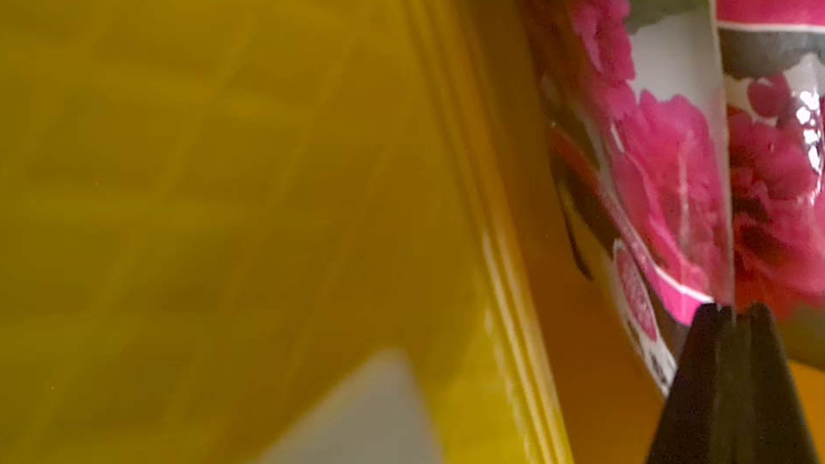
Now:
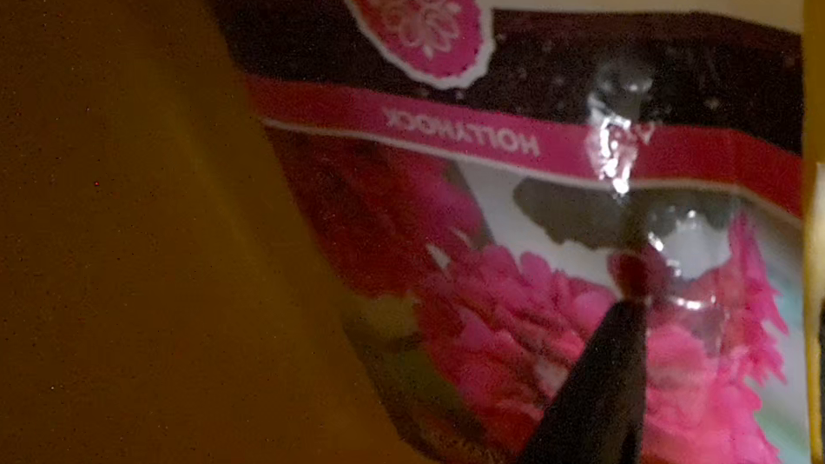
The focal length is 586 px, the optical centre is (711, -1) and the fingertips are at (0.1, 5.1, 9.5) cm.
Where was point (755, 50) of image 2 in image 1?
out of view
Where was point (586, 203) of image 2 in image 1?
[738, 42]
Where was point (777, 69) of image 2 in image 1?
out of view
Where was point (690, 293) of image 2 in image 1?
[805, 122]
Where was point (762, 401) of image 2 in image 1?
out of view
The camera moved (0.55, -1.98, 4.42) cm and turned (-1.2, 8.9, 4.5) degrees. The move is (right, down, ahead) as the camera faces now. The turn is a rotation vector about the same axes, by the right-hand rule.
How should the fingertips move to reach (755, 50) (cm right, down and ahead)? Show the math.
Same point in image 1: out of view, so can't triangulate
Depth ≈ 7.7 cm
Right of the camera = (x − centre x) × depth ÷ focal length = (755 − 711) × 7.7 ÷ 586 = 0.6 cm
Down from the camera = (y − centre y) × depth ÷ focal length = (50 − (-1)) × 7.7 ÷ 586 = 0.7 cm
From the fingertips = (right, down, depth) − fingertips = (0.6, 0.7, 7.7) − (0.1, 5.1, 9.5) = (0.5, -4.4, -1.8) cm
Would closing now pinch that exact spot? no
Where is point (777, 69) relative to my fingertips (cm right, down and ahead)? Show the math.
Same point in image 1: out of view, so can't triangulate
Depth ≈ 7.8 cm
Right of the camera = (x − centre x) × depth ÷ focal length = (777 − 711) × 7.8 ÷ 586 = 0.9 cm
Down from the camera = (y − centre y) × depth ÷ focal length = (69 − (-1)) × 7.8 ÷ 586 = 0.9 cm
From the fingertips = (right, down, depth) − fingertips = (0.9, 0.9, 7.8) − (0.1, 5.1, 9.5) = (0.8, -4.2, -1.7) cm
Would closing now pinch that exact spot? no
